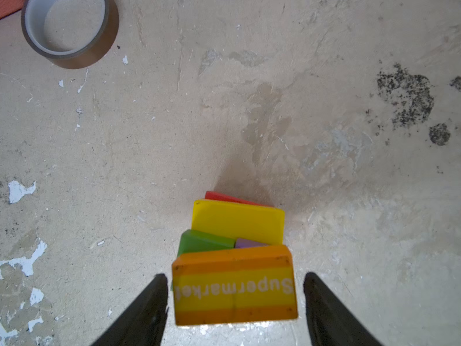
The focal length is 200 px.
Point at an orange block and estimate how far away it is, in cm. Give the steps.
Pixel: (230, 285)
Edge pixels: (173, 291), (294, 281)
Size in pixels = √((294 - 173)² + (291 - 281)²) = 121 px
Real size ≈ 5.4 cm
Depth = focal length × real size / size in pixels = 200 × 5.4 / 121 = 8.9 cm
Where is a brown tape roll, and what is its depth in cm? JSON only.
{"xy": [81, 57], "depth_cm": 19.4}
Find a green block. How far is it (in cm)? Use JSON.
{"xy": [197, 241], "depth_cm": 11.5}
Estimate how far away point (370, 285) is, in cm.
17.1
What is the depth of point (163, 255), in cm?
18.3
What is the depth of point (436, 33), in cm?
18.6
